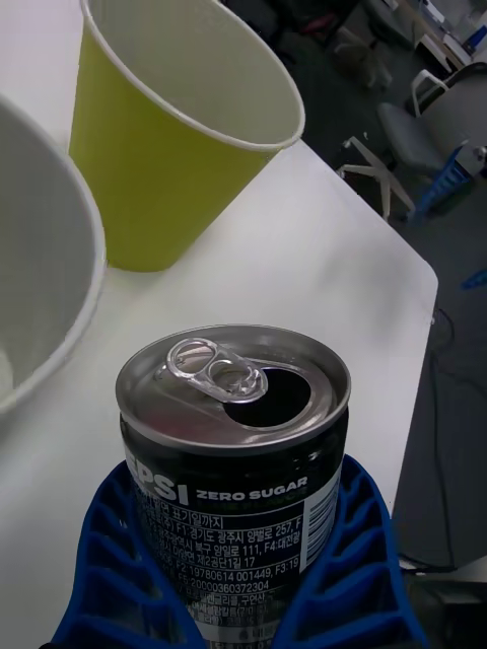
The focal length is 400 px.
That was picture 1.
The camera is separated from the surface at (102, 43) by 10.6 in.
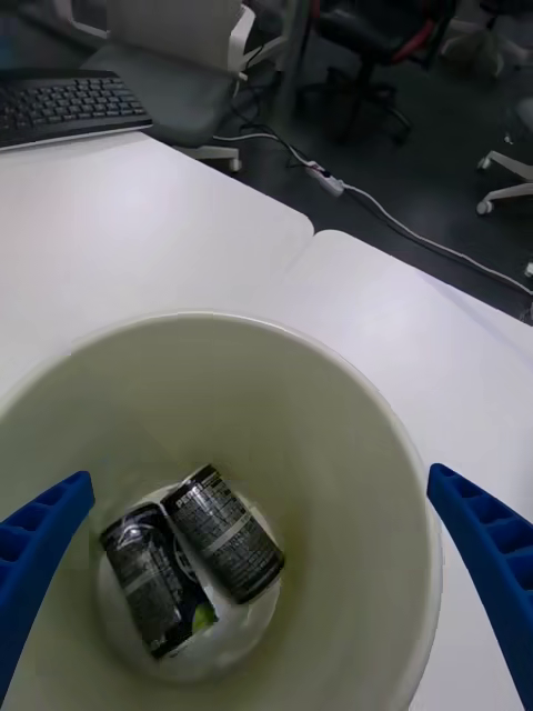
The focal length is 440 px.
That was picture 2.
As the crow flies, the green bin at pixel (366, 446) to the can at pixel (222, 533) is 5.4 in.
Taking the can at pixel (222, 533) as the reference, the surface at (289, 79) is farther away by 91.1 in.
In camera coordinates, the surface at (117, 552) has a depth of 11.9 in.
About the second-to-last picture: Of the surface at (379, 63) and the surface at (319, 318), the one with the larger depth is the surface at (379, 63).
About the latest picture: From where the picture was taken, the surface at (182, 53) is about 60.8 in away.
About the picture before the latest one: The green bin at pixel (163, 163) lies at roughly 12.5 in from the camera.
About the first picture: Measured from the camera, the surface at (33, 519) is 12.7 in away.
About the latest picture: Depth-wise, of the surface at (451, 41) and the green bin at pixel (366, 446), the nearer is the green bin at pixel (366, 446).
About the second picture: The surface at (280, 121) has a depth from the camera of 92.7 in.
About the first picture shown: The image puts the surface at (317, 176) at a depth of 31.3 in.
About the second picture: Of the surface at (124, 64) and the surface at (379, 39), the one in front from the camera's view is the surface at (124, 64).
